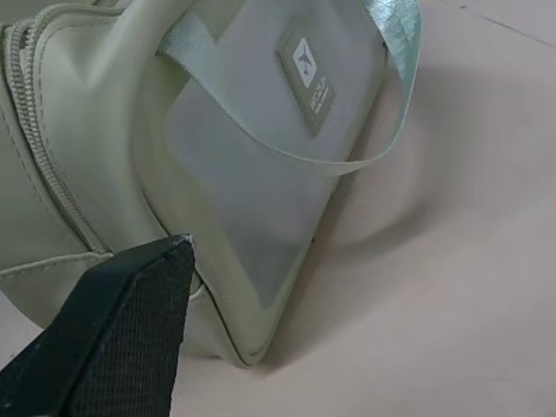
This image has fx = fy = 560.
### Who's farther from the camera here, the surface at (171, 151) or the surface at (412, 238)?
The surface at (412, 238).

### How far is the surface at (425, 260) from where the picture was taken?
23.4 cm.

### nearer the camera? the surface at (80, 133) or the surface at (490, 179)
The surface at (80, 133).

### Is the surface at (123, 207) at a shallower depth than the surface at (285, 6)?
Yes.

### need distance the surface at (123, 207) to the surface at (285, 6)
10.9 cm.

